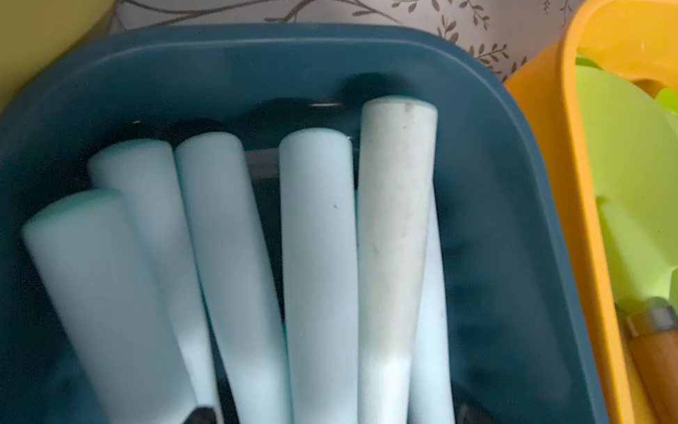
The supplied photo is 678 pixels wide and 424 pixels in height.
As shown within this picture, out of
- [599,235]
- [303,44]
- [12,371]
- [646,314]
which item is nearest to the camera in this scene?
[12,371]

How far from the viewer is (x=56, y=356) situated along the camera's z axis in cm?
13.6

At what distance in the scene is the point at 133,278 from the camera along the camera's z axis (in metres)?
0.127

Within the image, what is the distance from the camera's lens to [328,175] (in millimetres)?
147

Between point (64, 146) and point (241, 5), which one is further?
point (241, 5)

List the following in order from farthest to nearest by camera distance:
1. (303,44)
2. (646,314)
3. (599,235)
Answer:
(646,314) → (599,235) → (303,44)

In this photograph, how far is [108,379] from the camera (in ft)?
0.403

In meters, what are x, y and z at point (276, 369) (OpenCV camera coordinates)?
(-0.019, 0.044, 0.147)

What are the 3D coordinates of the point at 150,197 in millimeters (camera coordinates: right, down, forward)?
(-57, -5, 140)

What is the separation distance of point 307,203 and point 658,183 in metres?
0.144

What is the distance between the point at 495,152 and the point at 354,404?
0.295ft

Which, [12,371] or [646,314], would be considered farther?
[646,314]

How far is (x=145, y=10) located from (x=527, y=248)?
0.168 m

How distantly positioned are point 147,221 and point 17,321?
39 mm

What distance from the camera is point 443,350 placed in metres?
0.175

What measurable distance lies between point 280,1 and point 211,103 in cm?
8.1

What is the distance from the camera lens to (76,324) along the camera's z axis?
0.120 metres

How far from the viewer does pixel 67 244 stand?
4.63 inches

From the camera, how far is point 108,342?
122 millimetres

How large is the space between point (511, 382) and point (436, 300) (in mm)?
39

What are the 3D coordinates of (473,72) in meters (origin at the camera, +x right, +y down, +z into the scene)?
(0.044, -0.044, 0.152)

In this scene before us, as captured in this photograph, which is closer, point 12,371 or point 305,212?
point 12,371

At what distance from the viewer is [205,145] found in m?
0.151
